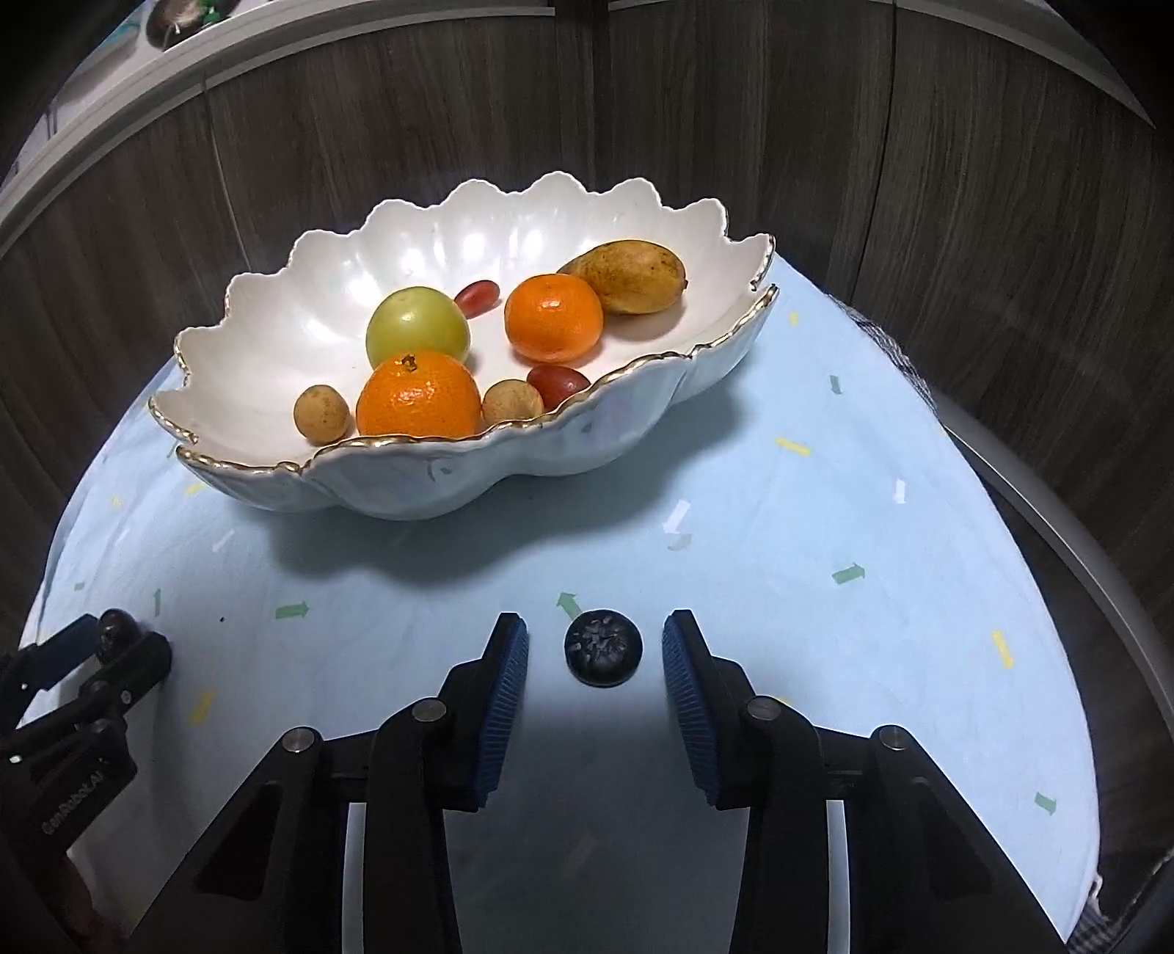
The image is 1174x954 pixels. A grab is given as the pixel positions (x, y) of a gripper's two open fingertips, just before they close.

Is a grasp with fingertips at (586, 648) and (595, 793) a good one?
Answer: No

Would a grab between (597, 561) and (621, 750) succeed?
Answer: Yes

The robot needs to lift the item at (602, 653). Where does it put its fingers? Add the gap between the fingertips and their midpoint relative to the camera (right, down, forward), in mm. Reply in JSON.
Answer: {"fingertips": [[526, 654], [679, 642]], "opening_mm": 43, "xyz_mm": [3, 41, 122]}

